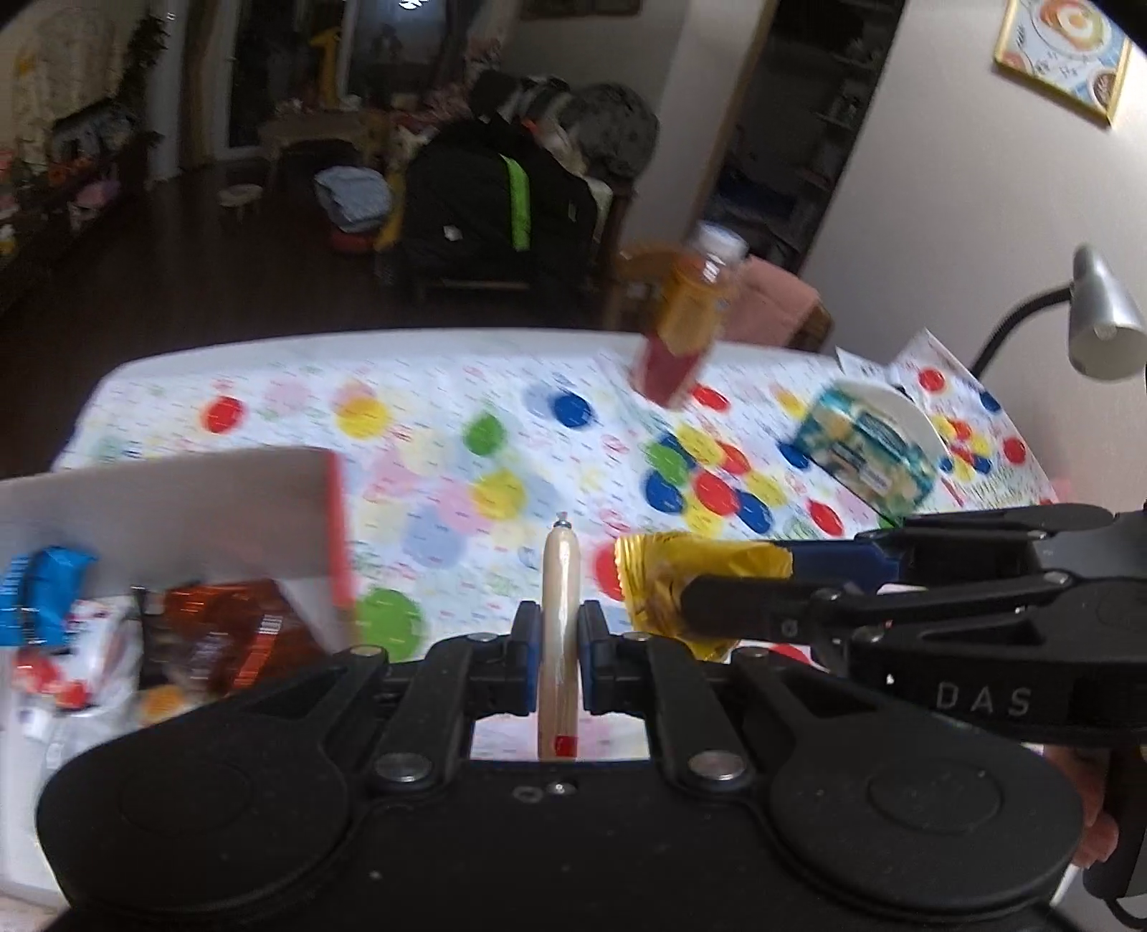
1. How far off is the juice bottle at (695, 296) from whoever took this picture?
44.8cm
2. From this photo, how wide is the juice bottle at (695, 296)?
6.1cm
